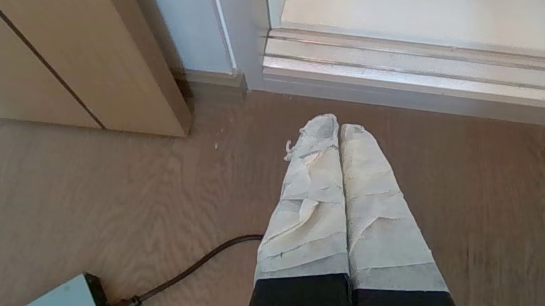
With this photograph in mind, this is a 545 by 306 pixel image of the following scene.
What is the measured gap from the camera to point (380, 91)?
776mm

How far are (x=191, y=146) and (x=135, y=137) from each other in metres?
0.106

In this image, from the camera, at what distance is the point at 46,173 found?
0.779 metres

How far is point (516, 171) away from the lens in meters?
0.737

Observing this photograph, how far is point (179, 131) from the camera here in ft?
2.474

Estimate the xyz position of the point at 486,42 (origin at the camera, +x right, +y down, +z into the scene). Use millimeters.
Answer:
(392, -204, 764)

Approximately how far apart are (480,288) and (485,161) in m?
0.224

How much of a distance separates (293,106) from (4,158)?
53.5 cm

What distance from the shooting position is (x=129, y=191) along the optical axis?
0.754m

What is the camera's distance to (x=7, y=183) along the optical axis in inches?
30.55

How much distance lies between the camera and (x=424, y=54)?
2.519ft

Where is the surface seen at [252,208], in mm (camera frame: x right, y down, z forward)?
(-33, 93, 731)

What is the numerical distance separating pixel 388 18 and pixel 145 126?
489mm

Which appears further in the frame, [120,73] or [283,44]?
[283,44]

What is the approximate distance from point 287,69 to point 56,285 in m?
0.521

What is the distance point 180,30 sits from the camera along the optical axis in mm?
673

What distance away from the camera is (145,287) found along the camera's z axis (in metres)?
0.681

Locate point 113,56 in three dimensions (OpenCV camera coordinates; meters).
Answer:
(-0.207, -0.126, 0.568)

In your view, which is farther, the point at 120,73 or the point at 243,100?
the point at 243,100

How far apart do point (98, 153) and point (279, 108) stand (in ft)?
1.115
